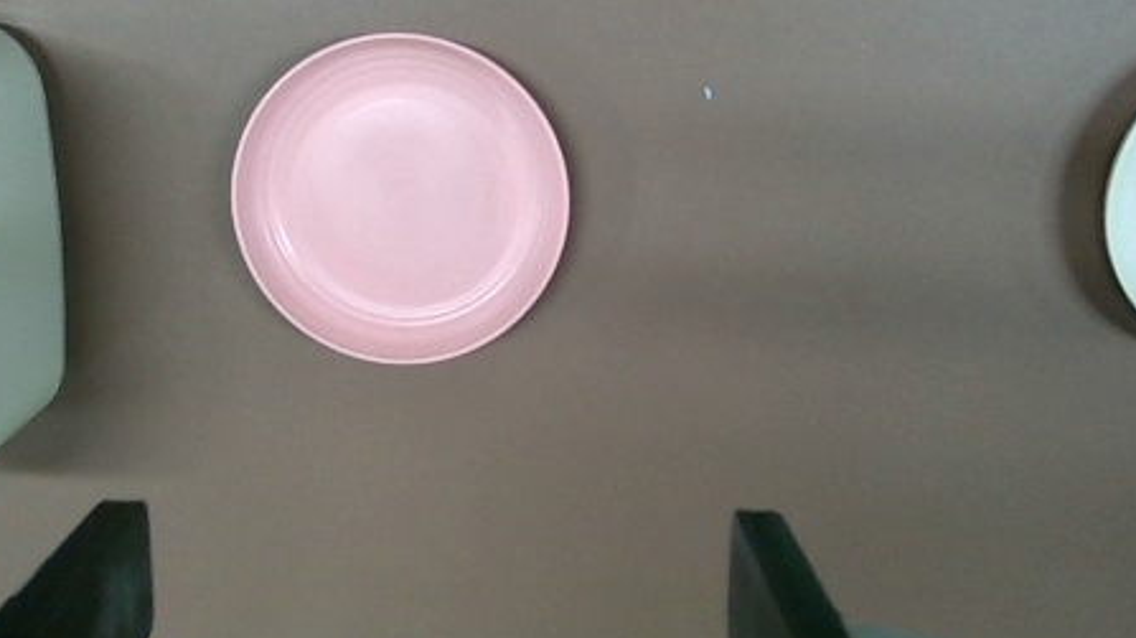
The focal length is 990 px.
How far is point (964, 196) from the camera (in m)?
0.595
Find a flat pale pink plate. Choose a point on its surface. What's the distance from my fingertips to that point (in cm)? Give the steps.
Where the fingertips would meet: pixel (441, 563), depth ~ 16.4 cm
Flat pale pink plate: pixel (402, 194), depth ~ 60.1 cm
Ahead = object depth - fingertip depth = 60.1 - 16.4 = 43.7 cm
Right of the fingertips ~ -5.1 cm
Down from the fingertips ~ -6.0 cm
Distance = sqrt(ahead**2 + right**2 + down**2) = sqrt(43.7**2 + (-5.1)**2 + (-6.0)**2) = 44.4 cm
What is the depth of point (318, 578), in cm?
65.3
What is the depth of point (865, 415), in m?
0.623
